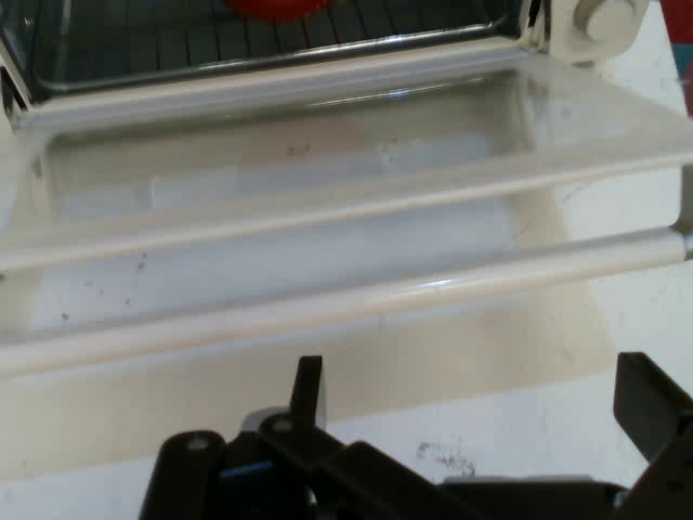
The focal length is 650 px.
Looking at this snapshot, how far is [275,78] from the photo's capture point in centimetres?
46.8

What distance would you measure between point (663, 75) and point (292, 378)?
39.8cm

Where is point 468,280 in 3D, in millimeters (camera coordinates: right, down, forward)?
(62, 11, 333)

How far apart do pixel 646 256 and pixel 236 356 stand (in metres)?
0.241

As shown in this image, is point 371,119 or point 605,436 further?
point 371,119

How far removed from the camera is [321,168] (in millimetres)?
488

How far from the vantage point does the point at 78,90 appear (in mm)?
469

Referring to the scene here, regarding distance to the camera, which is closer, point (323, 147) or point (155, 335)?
point (155, 335)

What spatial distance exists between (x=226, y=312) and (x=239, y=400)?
0.086 metres

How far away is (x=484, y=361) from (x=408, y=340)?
0.048m

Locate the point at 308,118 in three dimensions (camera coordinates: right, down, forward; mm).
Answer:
(-31, -111, 517)

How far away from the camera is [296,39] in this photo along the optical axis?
49.8cm

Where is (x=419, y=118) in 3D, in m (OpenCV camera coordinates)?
(0.056, -0.109, 0.509)

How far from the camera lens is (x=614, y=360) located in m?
0.399

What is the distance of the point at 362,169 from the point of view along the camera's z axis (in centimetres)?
48.3

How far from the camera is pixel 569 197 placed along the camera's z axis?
18.70 inches

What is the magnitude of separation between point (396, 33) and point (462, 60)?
0.196ft

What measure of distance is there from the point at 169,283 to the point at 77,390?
89 mm

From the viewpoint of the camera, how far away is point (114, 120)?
1.481ft

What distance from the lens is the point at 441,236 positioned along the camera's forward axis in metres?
0.459

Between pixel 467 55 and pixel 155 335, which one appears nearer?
pixel 155 335
